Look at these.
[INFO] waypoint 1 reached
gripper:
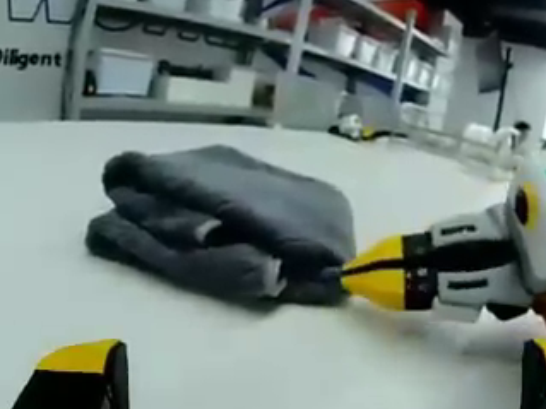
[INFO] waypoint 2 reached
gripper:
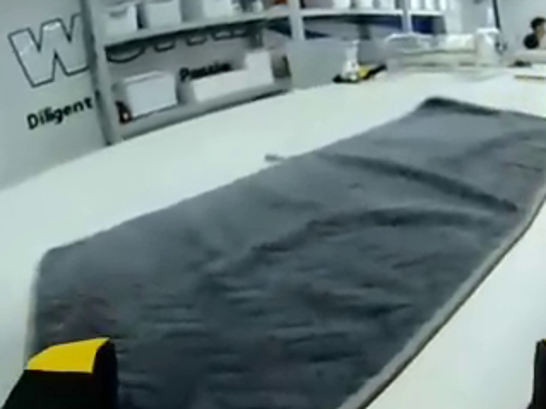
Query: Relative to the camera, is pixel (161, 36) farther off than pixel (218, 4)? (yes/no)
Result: Yes.
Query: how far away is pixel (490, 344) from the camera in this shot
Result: Estimated at 15.5 centimetres.
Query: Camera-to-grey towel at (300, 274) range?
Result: I'd estimate 24.9 centimetres.
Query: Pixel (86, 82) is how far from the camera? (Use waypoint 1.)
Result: Approximately 197.1 centimetres.
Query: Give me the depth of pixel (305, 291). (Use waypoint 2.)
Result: Around 23.0 centimetres.
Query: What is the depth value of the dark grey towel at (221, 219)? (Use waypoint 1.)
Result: Roughly 25.8 centimetres from the viewpoint.
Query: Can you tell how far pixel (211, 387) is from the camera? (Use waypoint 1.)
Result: I'd say 16.7 centimetres.
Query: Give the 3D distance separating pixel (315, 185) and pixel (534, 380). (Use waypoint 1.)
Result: They're about 30.3 centimetres apart.
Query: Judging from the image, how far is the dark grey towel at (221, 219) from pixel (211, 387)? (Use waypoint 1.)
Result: My estimate is 12.2 centimetres.
